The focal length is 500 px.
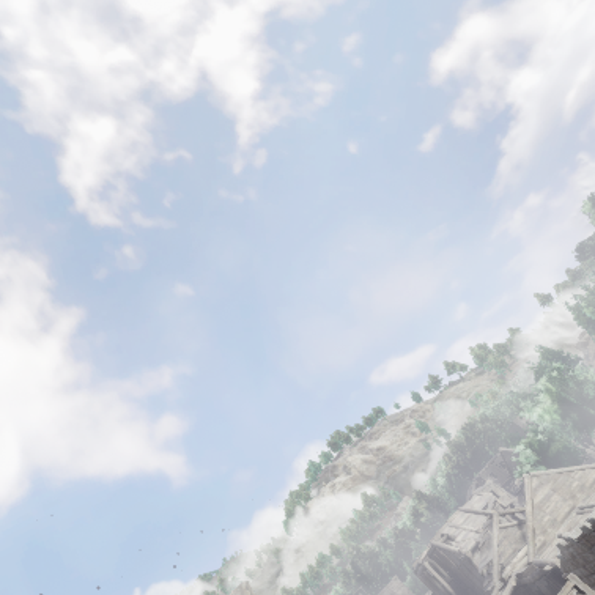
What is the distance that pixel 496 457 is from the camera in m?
74.2

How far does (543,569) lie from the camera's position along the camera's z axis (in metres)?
28.9

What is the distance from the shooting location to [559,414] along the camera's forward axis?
44483 millimetres

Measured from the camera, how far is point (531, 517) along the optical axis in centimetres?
3188

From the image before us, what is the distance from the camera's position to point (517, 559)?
117 feet

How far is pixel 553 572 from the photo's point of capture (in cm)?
2972

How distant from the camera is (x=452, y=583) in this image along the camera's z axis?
53.2 metres

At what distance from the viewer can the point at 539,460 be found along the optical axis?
147 feet

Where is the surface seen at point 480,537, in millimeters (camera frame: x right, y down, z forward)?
(15121, 20554, 43534)

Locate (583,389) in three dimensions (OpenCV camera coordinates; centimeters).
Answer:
(2291, 783, 4365)

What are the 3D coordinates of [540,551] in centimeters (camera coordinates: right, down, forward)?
(1399, 1512, 3058)

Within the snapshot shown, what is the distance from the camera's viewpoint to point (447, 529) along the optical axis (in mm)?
51644
